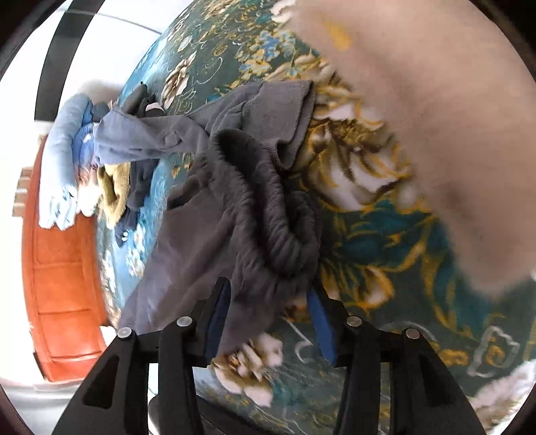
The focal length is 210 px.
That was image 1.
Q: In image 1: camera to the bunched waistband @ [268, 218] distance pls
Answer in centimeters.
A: 13.8cm
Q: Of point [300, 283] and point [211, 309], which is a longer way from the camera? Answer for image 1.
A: point [300, 283]
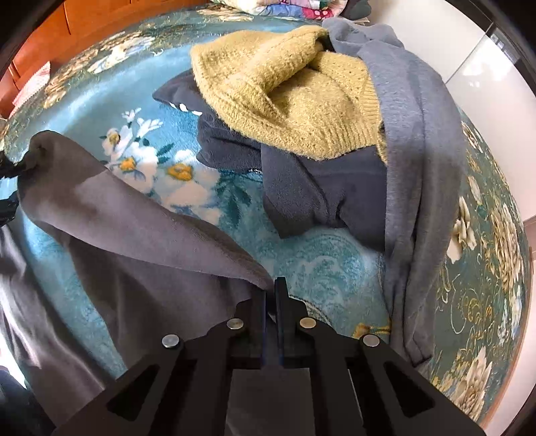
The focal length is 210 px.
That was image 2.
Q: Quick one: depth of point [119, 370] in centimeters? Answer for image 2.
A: 12.0cm
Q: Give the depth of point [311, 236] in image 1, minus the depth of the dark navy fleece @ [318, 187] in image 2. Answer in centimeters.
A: -3.9cm
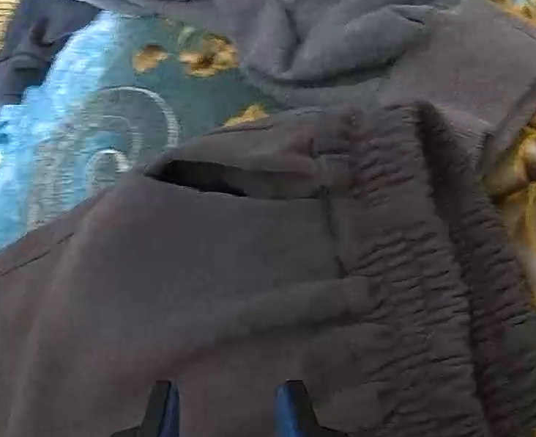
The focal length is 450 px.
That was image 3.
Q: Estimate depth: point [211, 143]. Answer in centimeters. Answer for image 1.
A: 16.9cm
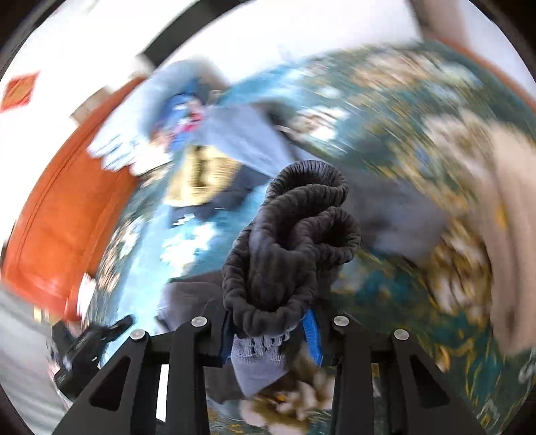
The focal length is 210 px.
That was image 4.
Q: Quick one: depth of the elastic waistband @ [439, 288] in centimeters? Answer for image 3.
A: 14.0cm
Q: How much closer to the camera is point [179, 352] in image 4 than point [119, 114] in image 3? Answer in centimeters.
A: 24.4cm
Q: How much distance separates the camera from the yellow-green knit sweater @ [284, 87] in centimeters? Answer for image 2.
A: 16.9cm
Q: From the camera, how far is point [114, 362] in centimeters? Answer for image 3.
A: 19.6cm
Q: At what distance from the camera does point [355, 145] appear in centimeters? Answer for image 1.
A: 14.7cm
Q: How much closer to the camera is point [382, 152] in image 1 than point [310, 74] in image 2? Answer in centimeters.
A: 4.5cm
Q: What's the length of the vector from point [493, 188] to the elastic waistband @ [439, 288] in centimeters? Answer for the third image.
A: 7.9cm
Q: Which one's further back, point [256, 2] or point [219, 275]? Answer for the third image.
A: point [256, 2]
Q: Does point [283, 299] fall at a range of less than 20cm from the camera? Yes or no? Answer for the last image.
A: yes
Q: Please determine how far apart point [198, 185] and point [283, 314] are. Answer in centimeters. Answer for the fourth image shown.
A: 45.6cm
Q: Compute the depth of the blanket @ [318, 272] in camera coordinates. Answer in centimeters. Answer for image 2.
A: 18.1cm
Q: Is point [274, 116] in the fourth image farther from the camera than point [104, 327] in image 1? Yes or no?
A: no
